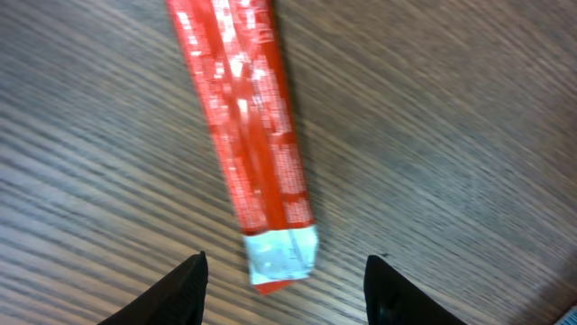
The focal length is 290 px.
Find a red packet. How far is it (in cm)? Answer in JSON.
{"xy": [225, 27], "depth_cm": 8.8}
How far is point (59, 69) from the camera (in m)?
0.098
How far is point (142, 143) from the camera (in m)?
0.106
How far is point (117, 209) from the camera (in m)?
0.114
